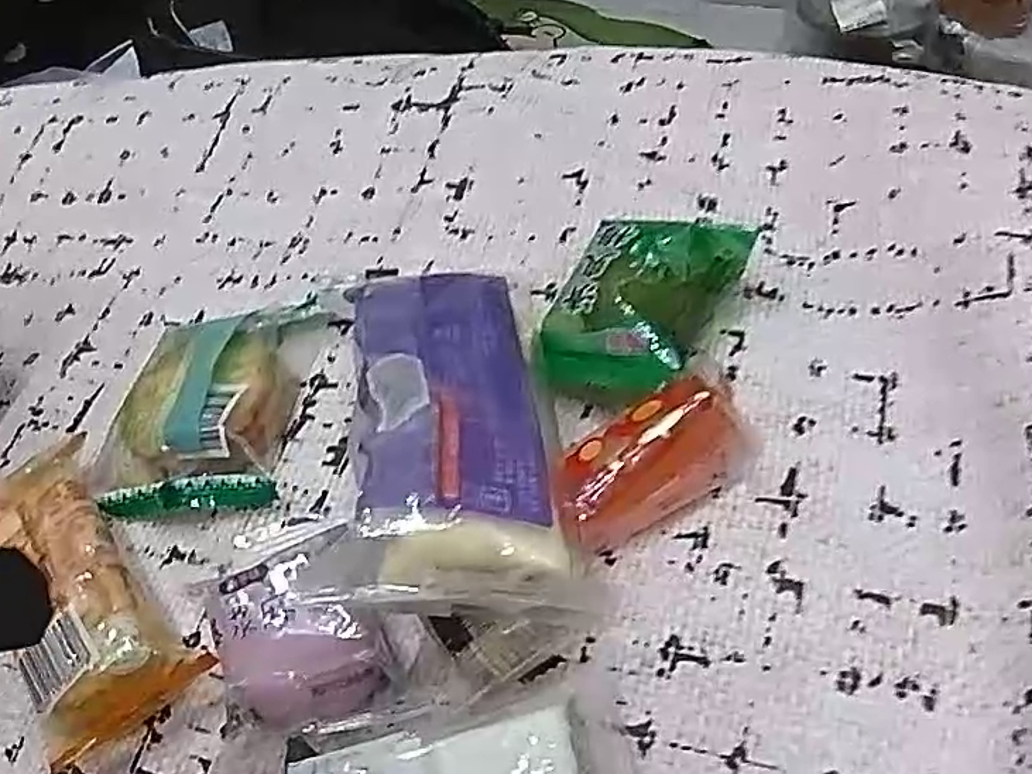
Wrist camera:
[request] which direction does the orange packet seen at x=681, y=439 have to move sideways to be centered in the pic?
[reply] Left.
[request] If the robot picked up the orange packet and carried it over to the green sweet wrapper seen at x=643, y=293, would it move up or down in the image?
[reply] Up.
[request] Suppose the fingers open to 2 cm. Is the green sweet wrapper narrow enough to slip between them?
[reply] No.
